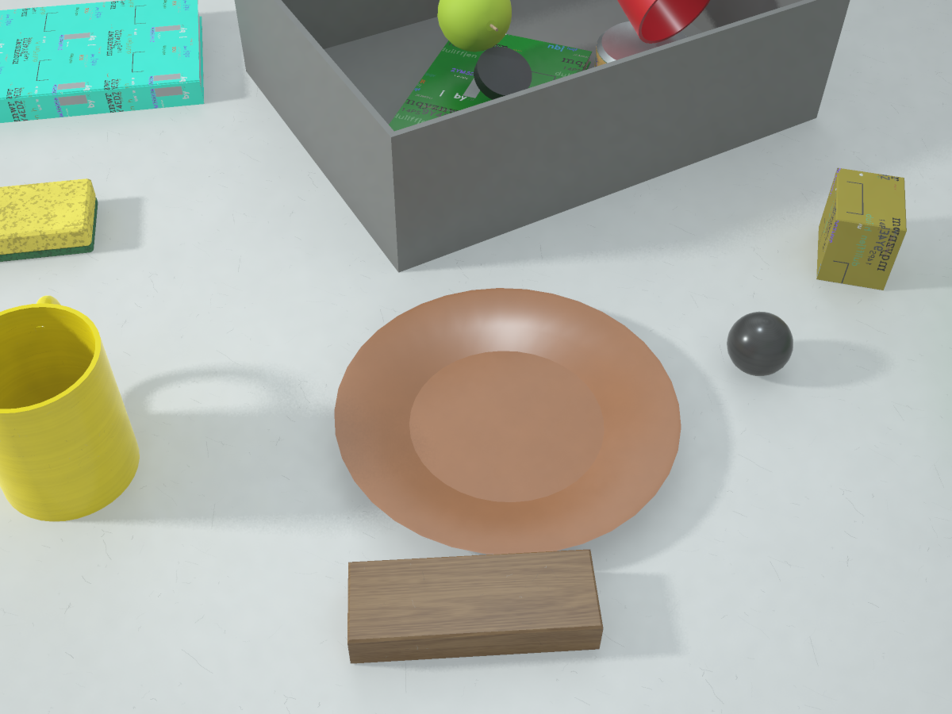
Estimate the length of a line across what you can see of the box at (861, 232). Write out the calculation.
True size: about 8.1 cm
Edges: (854, 285), (871, 173)
Size in pixels = sqrt((871 - 854)^2 + (285 - 173)^2) = 113 px
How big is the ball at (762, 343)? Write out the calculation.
True size: about 4.2 cm
Edges: (727, 343), (792, 343)
Size in pixels = 792 - 727 = 65 px
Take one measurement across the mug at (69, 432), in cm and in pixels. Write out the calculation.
True size: about 12.7 cm
Edges: (69, 307), (69, 520)
Size in pixels = 520 - 307 = 213 px
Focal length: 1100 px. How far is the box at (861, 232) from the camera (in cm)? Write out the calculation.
Depth = focal length * true size / size in pixels = 1100 * 8.1 / 113 = 78.8 cm
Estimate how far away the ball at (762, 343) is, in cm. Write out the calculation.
Depth = focal length * true size / size in pixels = 1100 * 4.2 / 65 = 71.1 cm
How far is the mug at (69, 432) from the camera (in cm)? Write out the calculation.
Depth = focal length * true size / size in pixels = 1100 * 12.7 / 213 = 65.6 cm
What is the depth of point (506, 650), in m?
0.593
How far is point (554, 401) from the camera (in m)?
0.716
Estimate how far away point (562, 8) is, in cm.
105.2
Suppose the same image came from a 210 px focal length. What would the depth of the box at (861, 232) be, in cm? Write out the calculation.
Depth = focal length * true size / size in pixels = 210 * 8.1 / 113 = 15.1 cm
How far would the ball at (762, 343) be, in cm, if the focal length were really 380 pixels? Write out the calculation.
Depth = focal length * true size / size in pixels = 380 * 4.2 / 65 = 24.6 cm
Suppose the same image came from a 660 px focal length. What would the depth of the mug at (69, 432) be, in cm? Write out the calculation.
Depth = focal length * true size / size in pixels = 660 * 12.7 / 213 = 39.4 cm
